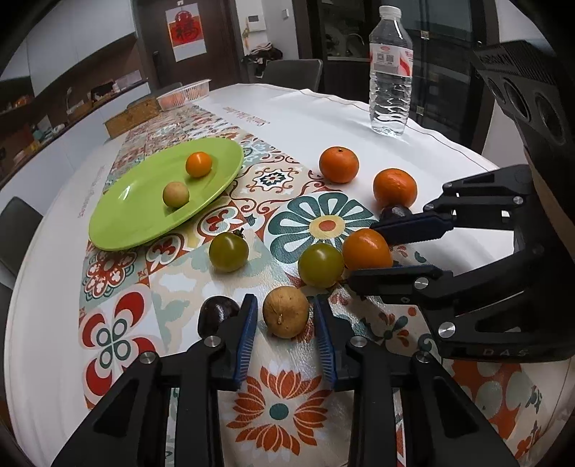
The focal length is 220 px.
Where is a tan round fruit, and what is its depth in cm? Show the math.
Pixel: (286, 307)
Endpoints: (274, 288), (298, 334)
Size in pixels = √((298 - 274)² + (334 - 288)²) = 52 px
Physical size ≈ 2.7 cm
Distance = focal length · physical size / size in pixels = 220 · 2.7 / 52 = 11.4 cm
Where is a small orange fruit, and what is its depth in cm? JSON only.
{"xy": [338, 162], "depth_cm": 19.1}
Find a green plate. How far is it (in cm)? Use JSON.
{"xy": [132, 214], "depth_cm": 21.3}
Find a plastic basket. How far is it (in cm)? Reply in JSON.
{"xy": [194, 91], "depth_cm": 71.0}
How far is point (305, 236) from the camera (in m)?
0.168
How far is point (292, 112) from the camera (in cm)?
39.8
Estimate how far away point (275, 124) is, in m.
0.352
